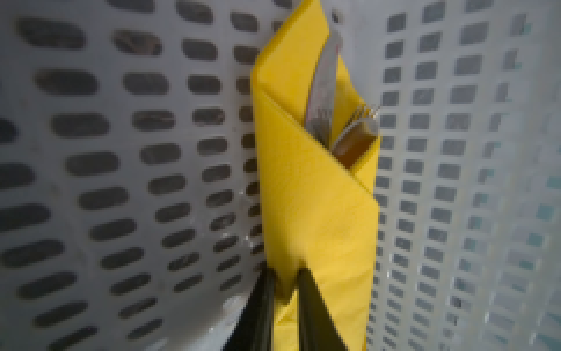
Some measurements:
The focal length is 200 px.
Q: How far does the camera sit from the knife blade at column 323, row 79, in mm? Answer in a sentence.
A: It's roughly 82 mm from the lens.
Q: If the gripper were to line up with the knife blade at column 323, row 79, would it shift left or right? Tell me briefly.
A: Going by the photo, right.
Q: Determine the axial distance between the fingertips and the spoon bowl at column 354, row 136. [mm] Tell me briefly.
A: 28 mm more.
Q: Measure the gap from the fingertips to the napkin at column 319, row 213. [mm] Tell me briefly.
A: 39 mm in a straight line.
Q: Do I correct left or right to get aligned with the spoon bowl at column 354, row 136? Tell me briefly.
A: Right, as far as I can tell.
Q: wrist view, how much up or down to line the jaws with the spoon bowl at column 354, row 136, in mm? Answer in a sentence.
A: Jog 59 mm up.
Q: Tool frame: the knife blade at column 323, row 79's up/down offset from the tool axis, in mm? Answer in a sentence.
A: Offset is 82 mm up.
